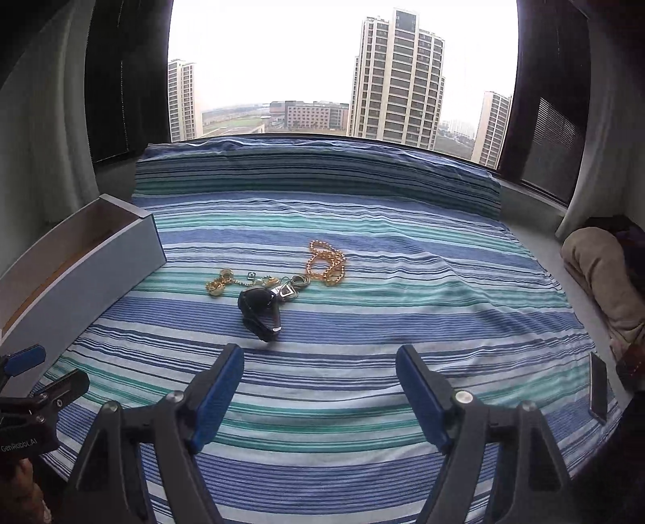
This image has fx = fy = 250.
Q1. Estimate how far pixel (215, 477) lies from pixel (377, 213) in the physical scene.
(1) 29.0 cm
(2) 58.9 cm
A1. (2) 58.9 cm

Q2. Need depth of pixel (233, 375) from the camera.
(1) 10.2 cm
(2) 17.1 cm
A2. (1) 10.2 cm

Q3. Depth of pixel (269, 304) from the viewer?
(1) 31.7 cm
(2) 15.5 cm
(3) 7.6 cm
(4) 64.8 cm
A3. (1) 31.7 cm

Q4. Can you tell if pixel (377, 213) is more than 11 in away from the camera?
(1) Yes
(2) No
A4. (1) Yes

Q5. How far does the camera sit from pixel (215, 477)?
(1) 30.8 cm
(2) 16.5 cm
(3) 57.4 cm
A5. (2) 16.5 cm

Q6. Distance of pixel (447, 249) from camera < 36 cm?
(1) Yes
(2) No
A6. (2) No

